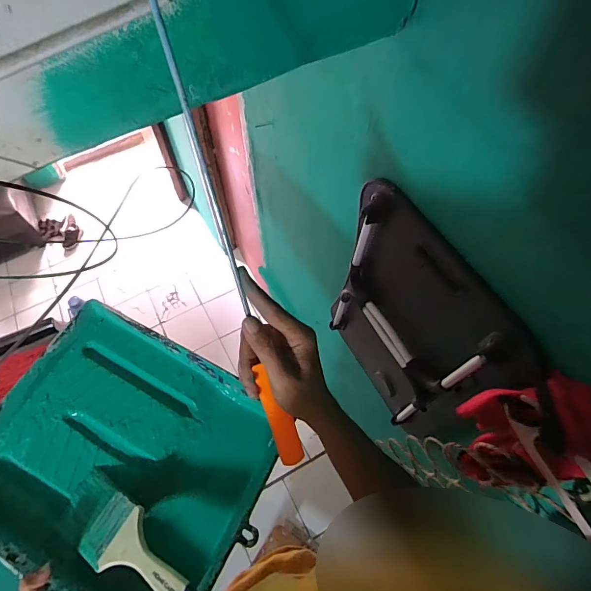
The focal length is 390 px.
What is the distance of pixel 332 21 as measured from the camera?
0.401m

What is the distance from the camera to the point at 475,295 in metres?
0.572

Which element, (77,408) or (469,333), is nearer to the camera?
(77,408)

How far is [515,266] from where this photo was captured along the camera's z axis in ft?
1.549

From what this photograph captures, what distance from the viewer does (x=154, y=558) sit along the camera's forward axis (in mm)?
413

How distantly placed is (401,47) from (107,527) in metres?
0.670

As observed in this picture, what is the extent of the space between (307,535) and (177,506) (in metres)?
1.727

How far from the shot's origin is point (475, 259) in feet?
1.791

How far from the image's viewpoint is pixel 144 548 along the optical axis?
0.421 metres

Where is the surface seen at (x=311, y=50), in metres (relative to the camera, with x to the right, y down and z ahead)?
(0.016, -0.263, 0.414)

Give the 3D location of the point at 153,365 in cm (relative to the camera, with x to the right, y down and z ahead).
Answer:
(-20.4, 10.0, 54.3)

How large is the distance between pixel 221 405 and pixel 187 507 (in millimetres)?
128

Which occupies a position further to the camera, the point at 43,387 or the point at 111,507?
the point at 43,387

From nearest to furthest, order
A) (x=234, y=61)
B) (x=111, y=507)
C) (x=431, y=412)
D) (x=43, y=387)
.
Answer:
(x=234, y=61), (x=111, y=507), (x=43, y=387), (x=431, y=412)

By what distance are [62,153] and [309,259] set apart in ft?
3.210

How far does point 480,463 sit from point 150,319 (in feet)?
8.190

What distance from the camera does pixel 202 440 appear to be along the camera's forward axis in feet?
1.687

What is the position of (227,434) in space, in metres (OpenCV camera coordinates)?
(-0.093, 0.186, 0.519)

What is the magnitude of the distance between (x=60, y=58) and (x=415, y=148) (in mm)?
425

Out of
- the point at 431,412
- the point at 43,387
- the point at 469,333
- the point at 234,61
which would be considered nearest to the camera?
the point at 234,61

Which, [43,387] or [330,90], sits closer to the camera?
[43,387]

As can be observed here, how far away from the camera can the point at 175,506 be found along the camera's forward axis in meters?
0.477

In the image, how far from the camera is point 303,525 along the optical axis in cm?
195.5
